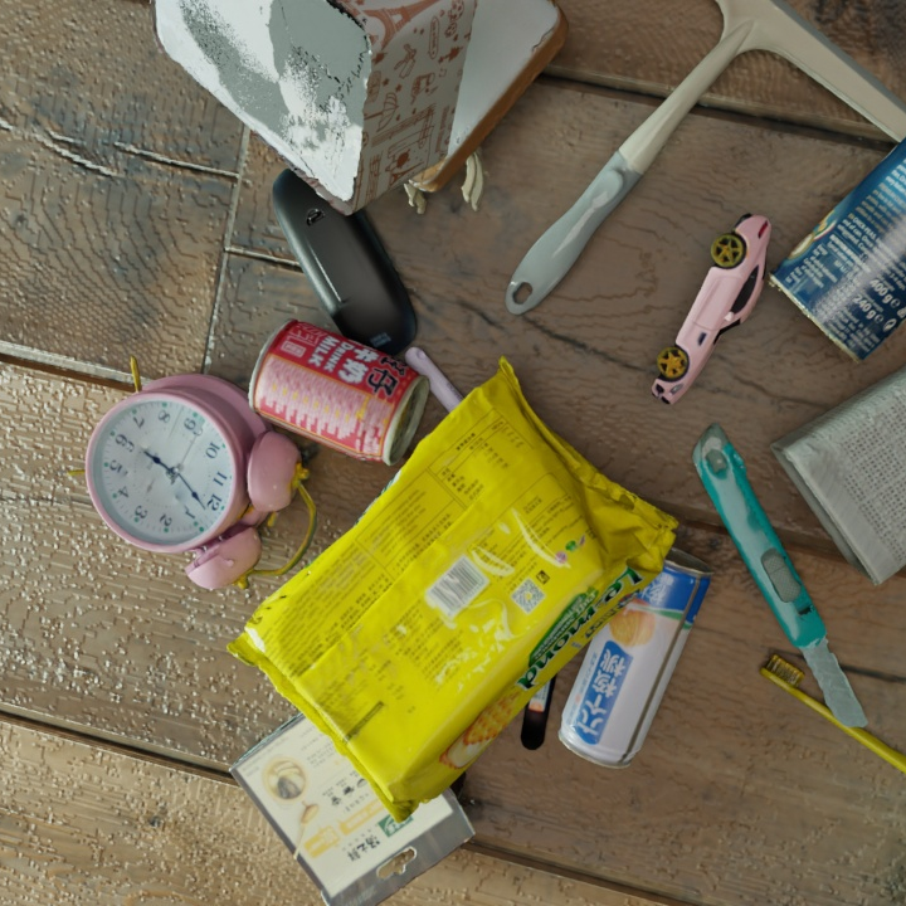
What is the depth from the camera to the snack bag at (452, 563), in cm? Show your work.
Opposite edges: (588, 460), (319, 731)
True span across the line of sight ≈ 22.4 cm
Span in pixels = sqrt((588 - 319)^2 + (731 - 460)^2) = 382 px
Focal length ≈ 1150 px
Distance from the camera = focal length * true span / span in pixels = 1150 * 22.4 / 382 = 67.4 cm
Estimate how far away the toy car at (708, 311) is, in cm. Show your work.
Opposite edges: (763, 216), (672, 403)
True span across the line of sight ≈ 12.3 cm
Span in pixels = sqrt((763 - 672)^2 + (403 - 216)^2) = 208 px
Distance from the camera = focal length * true span / span in pixels = 1150 * 12.3 / 208 = 68.0 cm
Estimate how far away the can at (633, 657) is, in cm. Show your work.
Opposite edges: (678, 550), (588, 761)
True span across the line of sight ≈ 14.2 cm
Span in pixels = sqrt((678 - 588)^2 + (761 - 550)^2) = 229 px
Distance from the camera = focal length * true span / span in pixels = 1150 * 14.2 / 229 = 71.3 cm
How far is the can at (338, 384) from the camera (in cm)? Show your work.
Opposite edges: (257, 356), (419, 424)
True span across the line of sight ≈ 10.8 cm
Span in pixels = sqrt((419 - 257)^2 + (424 - 356)^2) = 176 px
Distance from the camera = focal length * true span / span in pixels = 1150 * 10.8 / 176 = 70.6 cm
